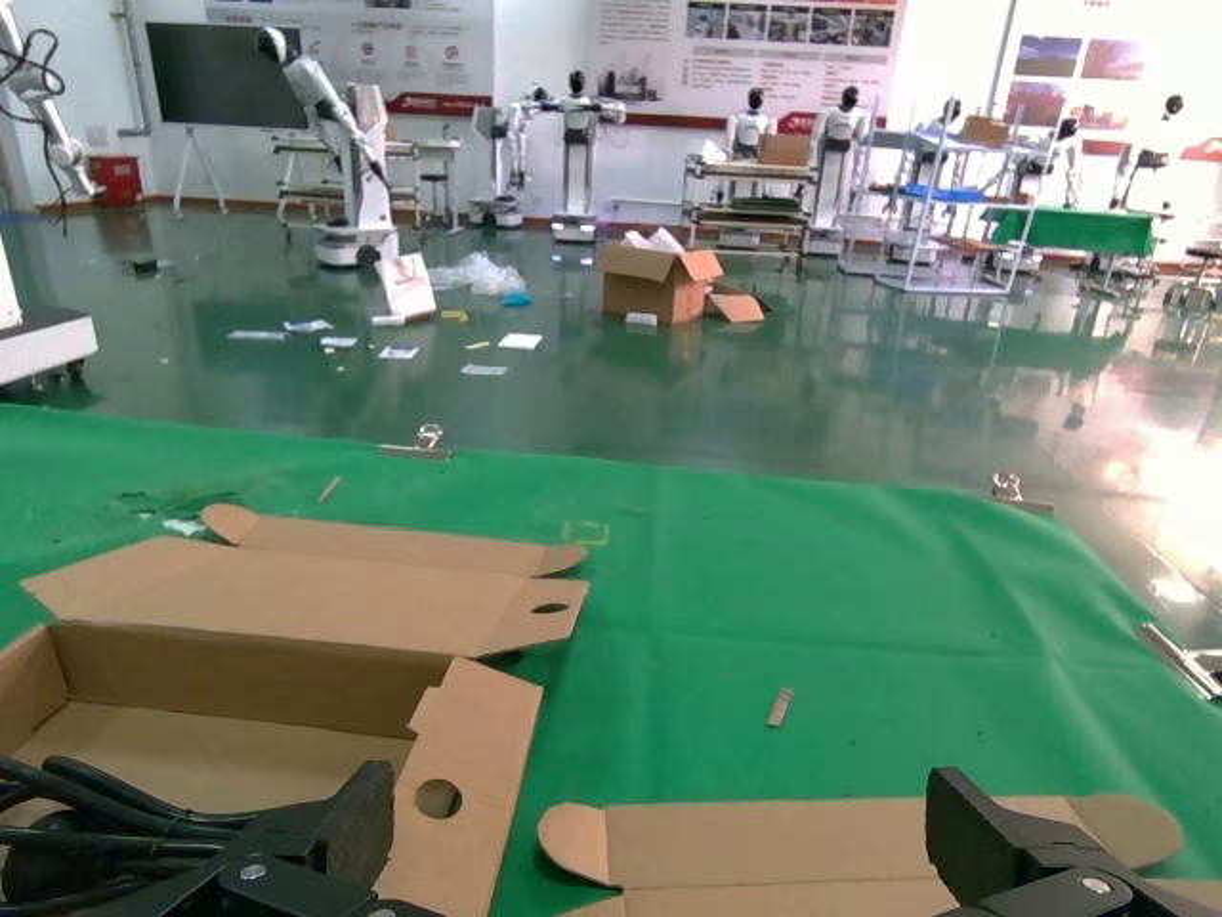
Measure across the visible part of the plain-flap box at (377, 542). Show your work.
Actual size ≈ 29.7 cm
Edges: (204, 522), (576, 566)
Apparent size = √((576 − 204)² + (566 − 522)²) = 375 px
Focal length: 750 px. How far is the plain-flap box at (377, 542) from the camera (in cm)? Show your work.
Depth = focal length × actual size ÷ apparent size = 750 × 29.7 ÷ 375 = 59.4 cm
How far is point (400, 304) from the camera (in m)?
3.73
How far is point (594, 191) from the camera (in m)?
5.74
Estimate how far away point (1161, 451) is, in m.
2.83
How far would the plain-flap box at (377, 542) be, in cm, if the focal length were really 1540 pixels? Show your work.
Depth = focal length × actual size ÷ apparent size = 1540 × 29.7 ÷ 375 = 122.0 cm
